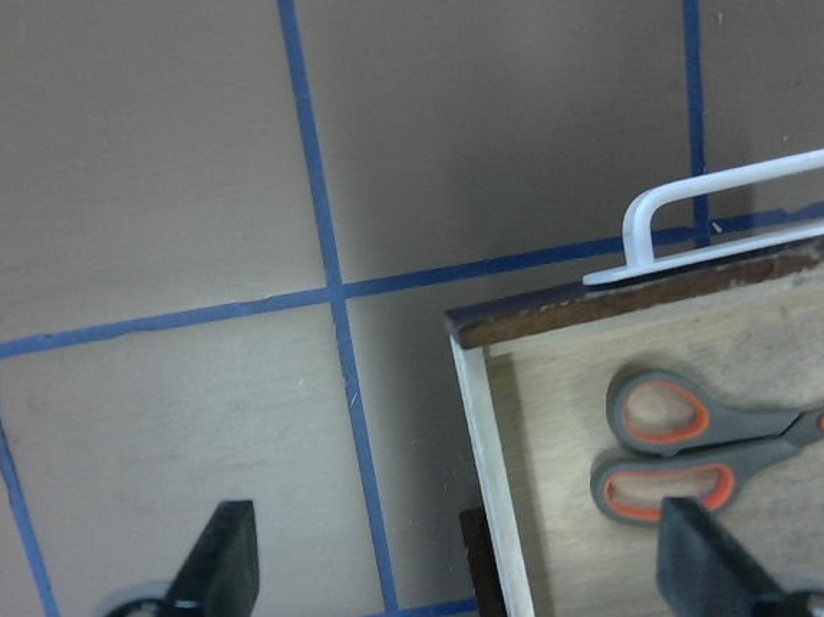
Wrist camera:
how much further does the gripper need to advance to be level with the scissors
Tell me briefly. Approximately 168 mm.
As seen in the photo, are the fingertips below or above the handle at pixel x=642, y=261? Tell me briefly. In the photo, the fingertips are below the handle at pixel x=642, y=261.
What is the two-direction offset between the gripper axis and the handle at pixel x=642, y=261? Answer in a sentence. Go 83 mm right and 46 mm up.
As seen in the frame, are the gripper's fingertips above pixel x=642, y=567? Yes.
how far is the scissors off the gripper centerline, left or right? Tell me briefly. Best guess: 132 mm right.
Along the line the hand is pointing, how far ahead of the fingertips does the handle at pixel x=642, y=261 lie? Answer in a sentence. I'd say 137 mm.
